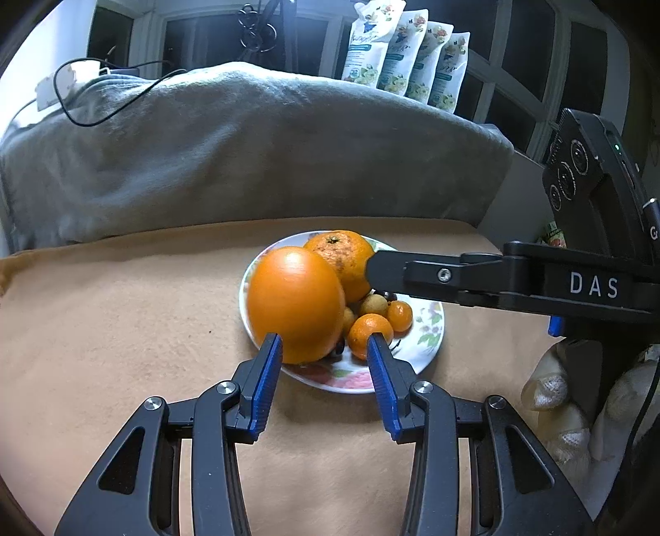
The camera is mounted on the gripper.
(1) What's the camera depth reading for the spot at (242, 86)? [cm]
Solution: 19 centimeters.
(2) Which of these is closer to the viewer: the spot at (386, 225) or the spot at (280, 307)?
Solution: The spot at (280, 307) is nearer.
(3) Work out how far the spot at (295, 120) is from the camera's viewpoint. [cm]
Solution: 22 centimeters, roughly.
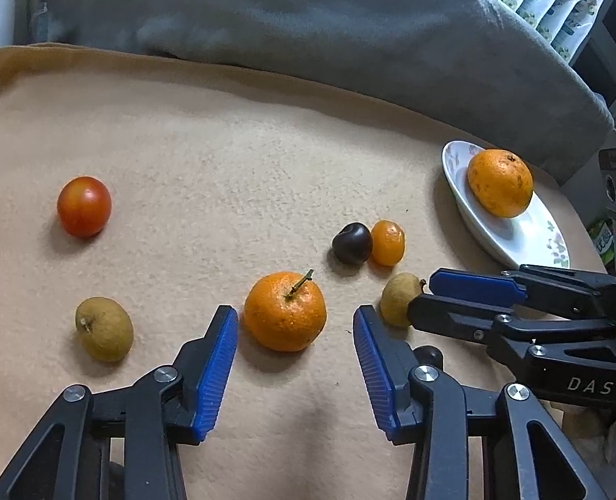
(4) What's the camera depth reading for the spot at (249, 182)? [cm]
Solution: 20 centimeters.
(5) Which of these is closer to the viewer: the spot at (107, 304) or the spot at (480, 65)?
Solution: The spot at (107, 304) is nearer.
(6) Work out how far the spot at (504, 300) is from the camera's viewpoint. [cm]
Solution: 16 centimeters, roughly.
